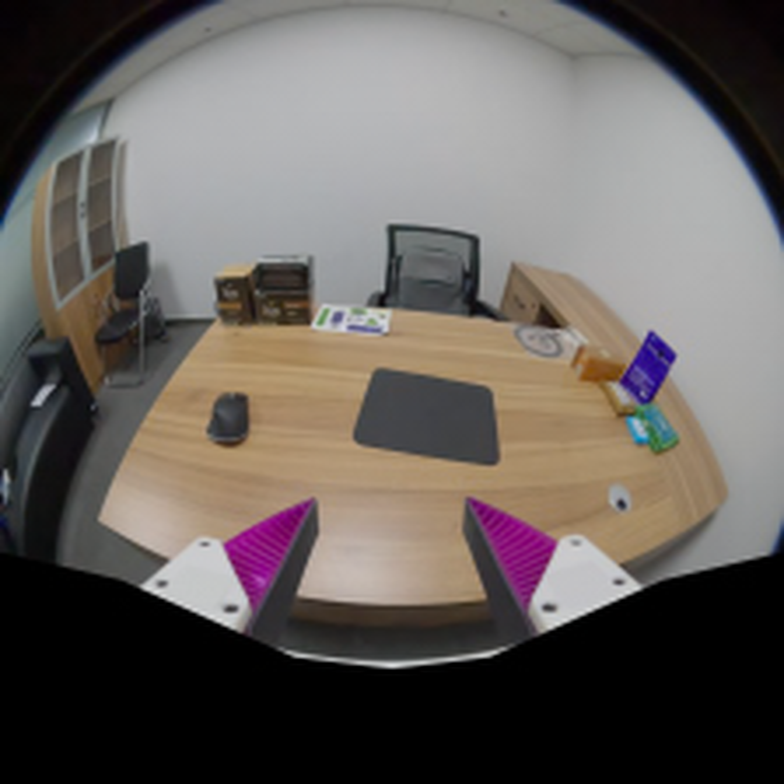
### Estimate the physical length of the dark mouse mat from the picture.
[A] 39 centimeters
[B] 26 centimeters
[B] 26 centimeters

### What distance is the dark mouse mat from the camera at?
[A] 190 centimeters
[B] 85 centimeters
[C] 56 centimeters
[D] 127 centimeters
[C] 56 centimeters

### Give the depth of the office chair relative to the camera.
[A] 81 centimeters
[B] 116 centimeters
[B] 116 centimeters

